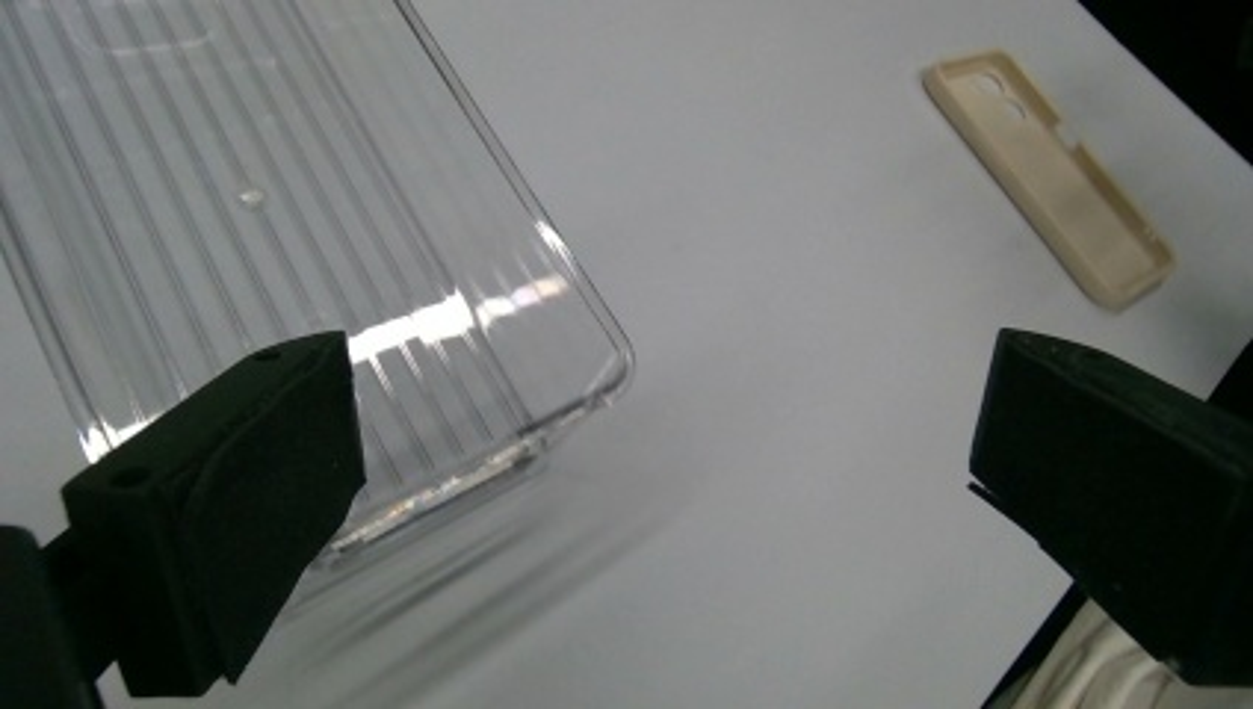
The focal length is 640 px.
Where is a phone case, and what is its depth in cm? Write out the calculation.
Position in the image: (1053, 178)
Endpoints: (951, 59), (1146, 293)
Apparent size = √((1146 - 951)² + (293 - 59)²) = 305 px
Physical size ≈ 17.3 cm
Distance from the camera = focal length · physical size / apparent size = 640 · 17.3 / 305 = 36.3 cm
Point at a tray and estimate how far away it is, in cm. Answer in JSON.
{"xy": [279, 234], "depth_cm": 20.7}
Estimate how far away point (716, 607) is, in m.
0.204
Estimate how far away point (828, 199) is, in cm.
30.5
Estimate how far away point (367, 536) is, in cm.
17.3
